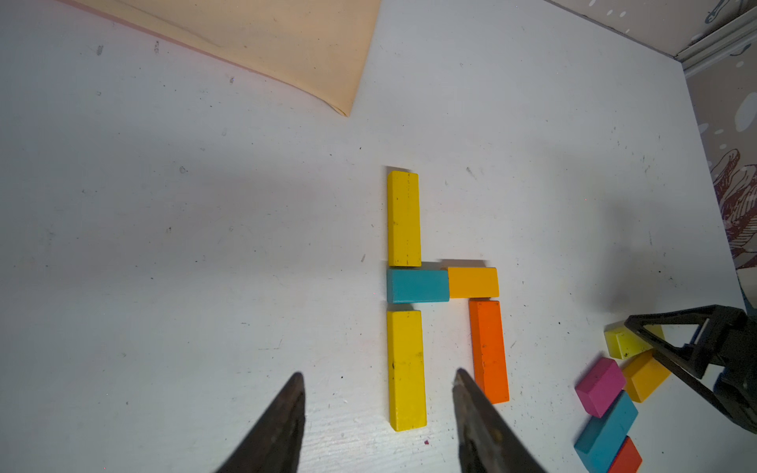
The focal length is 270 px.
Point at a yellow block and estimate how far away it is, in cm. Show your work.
Location: (403, 322)
Endpoints: (389, 371), (424, 370)
Size in the image = √((424 - 389)² + (371 - 370)²) = 35 px
Actual size ≈ 3.2 cm
Depth = focal length · actual size / size in the image = 270 · 3.2 / 35 = 24.7 cm
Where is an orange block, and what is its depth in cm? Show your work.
Location: (490, 368)
Endpoints: (473, 352), (503, 349)
Size in the image = √((503 - 473)² + (352 - 349)²) = 30 px
Actual size ≈ 3.1 cm
Depth = focal length · actual size / size in the image = 270 · 3.1 / 30 = 27.9 cm
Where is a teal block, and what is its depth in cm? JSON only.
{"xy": [603, 436], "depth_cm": 28.5}
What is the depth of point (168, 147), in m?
0.22
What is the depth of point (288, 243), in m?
0.24
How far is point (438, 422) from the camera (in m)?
0.24
